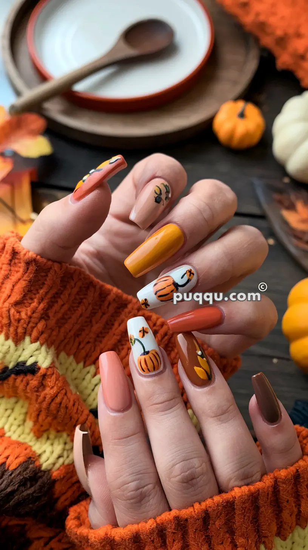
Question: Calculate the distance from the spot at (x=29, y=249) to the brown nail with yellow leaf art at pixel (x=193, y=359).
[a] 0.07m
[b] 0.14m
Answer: a

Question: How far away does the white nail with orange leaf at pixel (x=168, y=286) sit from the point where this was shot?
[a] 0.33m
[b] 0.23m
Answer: b

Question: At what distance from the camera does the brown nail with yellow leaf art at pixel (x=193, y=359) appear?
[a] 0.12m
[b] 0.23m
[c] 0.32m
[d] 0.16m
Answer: b

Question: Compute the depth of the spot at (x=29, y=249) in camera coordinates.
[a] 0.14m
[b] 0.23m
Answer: b

